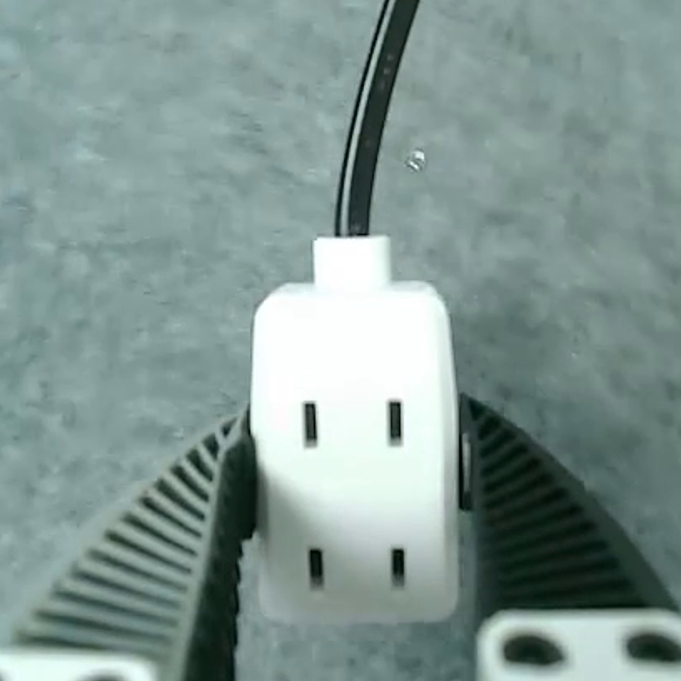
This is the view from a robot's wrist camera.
The true width of the white outlet socket is 0.030 m.
Based on the photo, the length of the white outlet socket is estimated at 0.056 m.
Seen from the camera, the white outlet socket lies at a depth of 0.109 m.
